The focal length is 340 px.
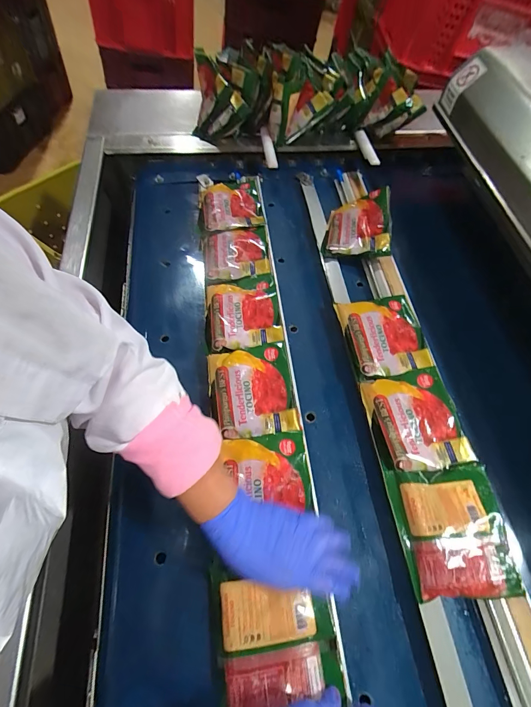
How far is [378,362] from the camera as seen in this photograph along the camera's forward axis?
1.780 ft

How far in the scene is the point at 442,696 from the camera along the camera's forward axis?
377 millimetres

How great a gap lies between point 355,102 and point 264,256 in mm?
444

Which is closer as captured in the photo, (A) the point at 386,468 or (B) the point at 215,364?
(A) the point at 386,468

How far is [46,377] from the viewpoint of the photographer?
241mm

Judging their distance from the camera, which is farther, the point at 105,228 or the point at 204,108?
the point at 105,228

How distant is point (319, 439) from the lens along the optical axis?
51.2 centimetres

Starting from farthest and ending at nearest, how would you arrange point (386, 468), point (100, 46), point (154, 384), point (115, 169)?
point (100, 46) > point (115, 169) > point (386, 468) > point (154, 384)

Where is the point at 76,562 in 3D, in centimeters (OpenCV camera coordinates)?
(-31.8, 35.2, 58.0)

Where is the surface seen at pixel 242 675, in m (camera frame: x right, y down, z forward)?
(-0.024, 0.333, 0.355)

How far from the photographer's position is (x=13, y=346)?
0.21 metres

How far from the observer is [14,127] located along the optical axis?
5.716 feet

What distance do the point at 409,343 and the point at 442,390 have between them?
0.288ft

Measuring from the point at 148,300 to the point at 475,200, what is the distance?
2.577 feet

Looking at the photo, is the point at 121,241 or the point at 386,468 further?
the point at 121,241

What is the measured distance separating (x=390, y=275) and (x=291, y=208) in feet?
0.82

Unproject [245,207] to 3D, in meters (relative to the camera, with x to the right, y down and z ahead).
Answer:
(-0.040, -0.297, 0.698)

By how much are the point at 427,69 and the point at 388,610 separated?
50.07 inches

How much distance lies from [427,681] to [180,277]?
66.5cm

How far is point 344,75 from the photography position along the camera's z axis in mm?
772

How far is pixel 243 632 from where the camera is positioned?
37.3 cm

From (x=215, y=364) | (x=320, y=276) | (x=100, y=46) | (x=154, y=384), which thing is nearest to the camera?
(x=154, y=384)

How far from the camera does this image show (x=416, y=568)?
16.45 inches
